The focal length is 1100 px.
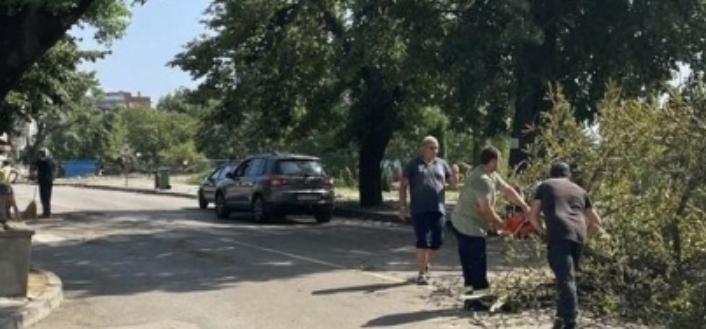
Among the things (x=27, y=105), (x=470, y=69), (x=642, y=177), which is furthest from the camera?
(x=27, y=105)

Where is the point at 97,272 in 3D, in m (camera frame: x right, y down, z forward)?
(-3.57, 1.50, 15.88)

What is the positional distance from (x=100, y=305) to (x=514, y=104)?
1299cm

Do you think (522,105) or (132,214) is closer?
(522,105)

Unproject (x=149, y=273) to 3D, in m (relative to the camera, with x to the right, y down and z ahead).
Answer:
(-2.77, 1.49, 15.44)

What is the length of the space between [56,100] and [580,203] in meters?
19.9

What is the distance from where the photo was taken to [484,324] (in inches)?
408

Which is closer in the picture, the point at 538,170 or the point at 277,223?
the point at 538,170

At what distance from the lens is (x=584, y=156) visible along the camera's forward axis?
12.2 metres

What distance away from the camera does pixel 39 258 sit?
17.9m

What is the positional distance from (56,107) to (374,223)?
8.89 meters

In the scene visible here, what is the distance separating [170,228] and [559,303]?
54.1 ft

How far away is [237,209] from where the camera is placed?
28.0 metres

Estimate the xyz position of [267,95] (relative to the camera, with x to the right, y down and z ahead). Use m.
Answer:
(-2.41, -1.96, 31.43)

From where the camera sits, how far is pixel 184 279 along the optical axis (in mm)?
14639

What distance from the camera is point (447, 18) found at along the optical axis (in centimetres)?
2179

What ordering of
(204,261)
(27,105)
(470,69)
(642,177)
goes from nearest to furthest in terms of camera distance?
(642,177) → (204,261) → (470,69) → (27,105)

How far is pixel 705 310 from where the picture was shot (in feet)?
33.7

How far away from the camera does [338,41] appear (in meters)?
29.2

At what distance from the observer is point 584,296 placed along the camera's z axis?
1135 cm

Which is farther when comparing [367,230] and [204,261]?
[367,230]

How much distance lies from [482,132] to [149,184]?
141 ft

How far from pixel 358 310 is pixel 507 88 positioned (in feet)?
35.7
